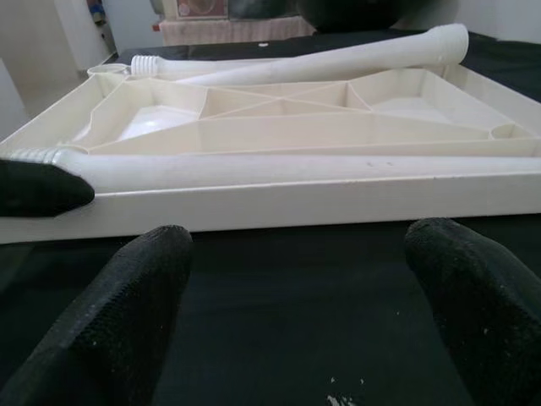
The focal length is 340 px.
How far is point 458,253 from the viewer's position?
3.00 inches

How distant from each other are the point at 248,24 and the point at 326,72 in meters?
0.719

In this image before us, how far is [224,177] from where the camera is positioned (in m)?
0.234

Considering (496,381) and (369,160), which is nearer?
(496,381)

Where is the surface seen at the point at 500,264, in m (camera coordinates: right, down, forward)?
(0.046, 0.013, 0.068)

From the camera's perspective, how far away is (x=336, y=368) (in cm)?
17.1

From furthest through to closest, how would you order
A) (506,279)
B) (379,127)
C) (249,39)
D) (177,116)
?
(249,39) → (177,116) → (379,127) → (506,279)

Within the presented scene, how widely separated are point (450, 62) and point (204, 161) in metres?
0.373

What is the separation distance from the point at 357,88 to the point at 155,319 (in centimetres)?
41.9

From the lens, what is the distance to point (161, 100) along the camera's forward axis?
0.442 meters

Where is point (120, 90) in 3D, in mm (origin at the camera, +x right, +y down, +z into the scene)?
(-196, -142, 433)

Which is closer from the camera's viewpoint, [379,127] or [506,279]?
[506,279]

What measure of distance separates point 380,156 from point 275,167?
0.246 feet

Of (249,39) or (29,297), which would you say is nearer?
(29,297)

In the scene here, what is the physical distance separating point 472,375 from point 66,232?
10.15 inches

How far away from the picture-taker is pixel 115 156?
25.1 centimetres

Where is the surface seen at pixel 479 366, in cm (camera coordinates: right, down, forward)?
(4.2, 3.4, 7.0)

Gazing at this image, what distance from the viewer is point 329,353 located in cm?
17.8

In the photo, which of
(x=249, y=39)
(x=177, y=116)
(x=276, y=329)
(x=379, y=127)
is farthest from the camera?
(x=249, y=39)

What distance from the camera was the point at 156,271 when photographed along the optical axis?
76 millimetres

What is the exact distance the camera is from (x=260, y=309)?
7.85 inches

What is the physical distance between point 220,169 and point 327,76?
27.4 centimetres

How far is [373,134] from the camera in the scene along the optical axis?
1.006 ft
